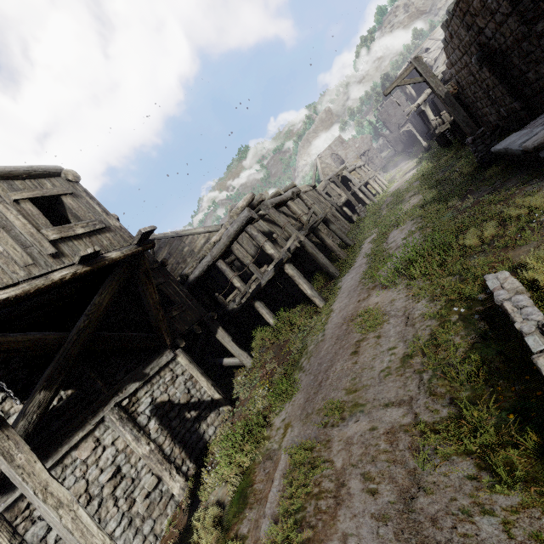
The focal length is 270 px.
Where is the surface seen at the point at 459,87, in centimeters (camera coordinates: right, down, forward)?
(960, -947, 1394)

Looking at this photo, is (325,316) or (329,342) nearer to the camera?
(329,342)

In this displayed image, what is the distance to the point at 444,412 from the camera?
332 centimetres

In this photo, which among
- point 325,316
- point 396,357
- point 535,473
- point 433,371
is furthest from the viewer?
point 325,316

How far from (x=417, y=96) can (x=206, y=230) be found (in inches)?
1527

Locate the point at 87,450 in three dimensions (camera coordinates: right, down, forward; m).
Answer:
(-4.11, 3.96, 6.05)

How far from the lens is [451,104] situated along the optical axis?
9961 millimetres

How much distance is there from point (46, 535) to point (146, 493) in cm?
179

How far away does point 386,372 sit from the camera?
15.1 ft

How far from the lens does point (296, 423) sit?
5297 mm

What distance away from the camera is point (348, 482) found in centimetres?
354

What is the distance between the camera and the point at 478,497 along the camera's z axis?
2475 millimetres

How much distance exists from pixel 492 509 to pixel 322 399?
3.15m

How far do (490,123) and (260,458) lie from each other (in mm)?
17966

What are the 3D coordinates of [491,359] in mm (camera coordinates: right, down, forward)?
(2827, 1132, 3500)

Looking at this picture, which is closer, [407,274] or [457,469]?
[457,469]

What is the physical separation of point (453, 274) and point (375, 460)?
403 centimetres

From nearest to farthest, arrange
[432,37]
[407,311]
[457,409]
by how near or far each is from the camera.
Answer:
[457,409]
[407,311]
[432,37]

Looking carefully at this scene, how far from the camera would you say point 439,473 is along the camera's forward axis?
2.82m

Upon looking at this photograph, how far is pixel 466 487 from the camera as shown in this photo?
2588 millimetres

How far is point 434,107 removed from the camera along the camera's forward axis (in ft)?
99.3

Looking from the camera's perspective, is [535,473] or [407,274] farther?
[407,274]

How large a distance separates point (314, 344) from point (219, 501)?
4131 millimetres
